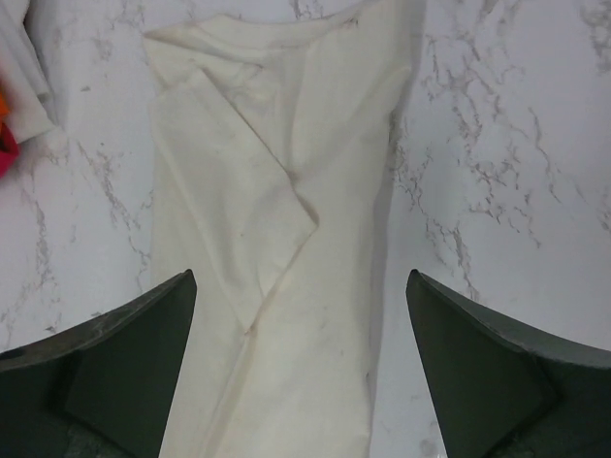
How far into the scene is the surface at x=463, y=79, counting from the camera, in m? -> 0.28 meters
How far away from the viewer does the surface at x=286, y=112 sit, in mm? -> 316 millimeters
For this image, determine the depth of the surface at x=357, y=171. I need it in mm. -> 298 millimeters
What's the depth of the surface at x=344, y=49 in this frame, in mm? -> 303 millimeters
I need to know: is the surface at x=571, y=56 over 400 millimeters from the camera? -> no
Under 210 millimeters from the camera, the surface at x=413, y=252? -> no
